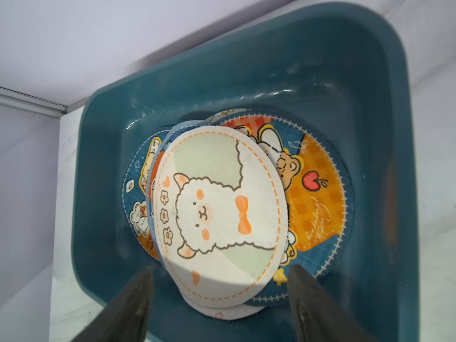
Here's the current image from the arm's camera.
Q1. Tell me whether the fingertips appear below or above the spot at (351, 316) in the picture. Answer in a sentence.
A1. In the picture, the fingertips are above the spot at (351, 316).

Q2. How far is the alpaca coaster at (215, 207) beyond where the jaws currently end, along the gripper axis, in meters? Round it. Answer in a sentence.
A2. Along the tool axis, the alpaca coaster at (215, 207) sits beyond the tool tip by 0.10 m.

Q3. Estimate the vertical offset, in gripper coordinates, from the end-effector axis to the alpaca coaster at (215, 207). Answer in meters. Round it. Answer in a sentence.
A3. In the gripper frame, the vertical correction needed to align with the alpaca coaster at (215, 207) is 0.03 m down.

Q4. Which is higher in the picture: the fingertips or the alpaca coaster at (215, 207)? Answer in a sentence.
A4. The alpaca coaster at (215, 207) is higher in the picture.

